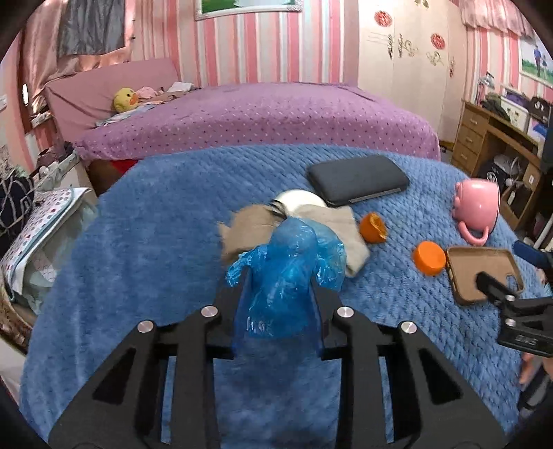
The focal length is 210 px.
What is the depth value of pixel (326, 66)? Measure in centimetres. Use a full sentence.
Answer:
Along the camera's viewing axis, pixel (326, 66) is 214.9 centimetres out.
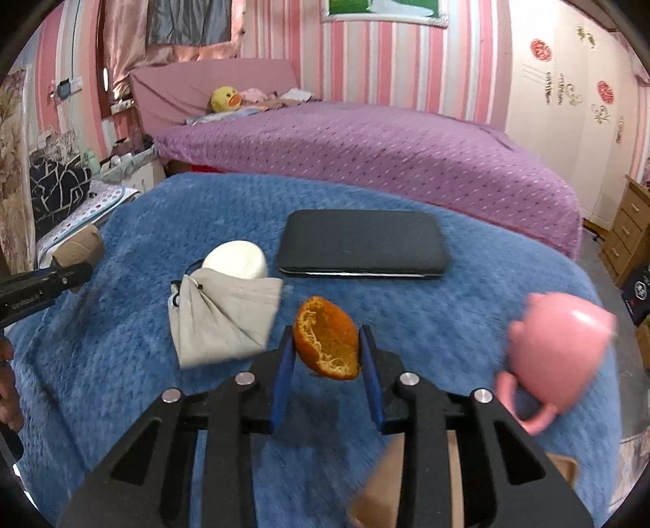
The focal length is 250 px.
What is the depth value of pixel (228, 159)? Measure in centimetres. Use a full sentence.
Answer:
Along the camera's viewing axis, pixel (228, 159) is 98.3 centimetres out.
